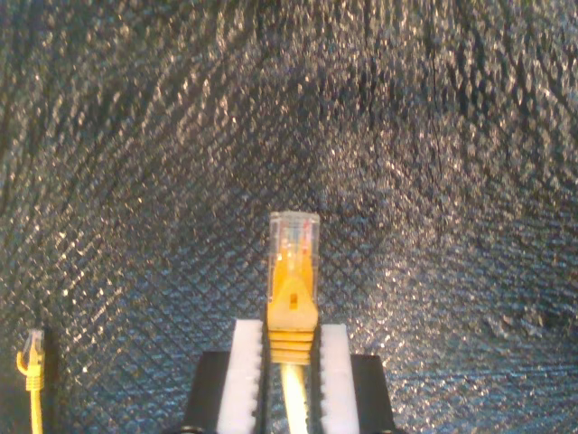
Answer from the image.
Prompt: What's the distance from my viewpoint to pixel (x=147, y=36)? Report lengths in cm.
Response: 35.5

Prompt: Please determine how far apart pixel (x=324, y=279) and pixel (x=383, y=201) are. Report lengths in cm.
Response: 6.3

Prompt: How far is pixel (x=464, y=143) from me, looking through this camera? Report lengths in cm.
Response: 34.8

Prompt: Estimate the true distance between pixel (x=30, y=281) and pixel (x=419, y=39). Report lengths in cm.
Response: 29.5

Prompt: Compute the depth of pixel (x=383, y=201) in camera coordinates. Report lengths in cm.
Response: 35.1

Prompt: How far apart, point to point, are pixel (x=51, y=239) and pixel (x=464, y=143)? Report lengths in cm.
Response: 27.3

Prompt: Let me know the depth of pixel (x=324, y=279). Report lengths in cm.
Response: 35.3

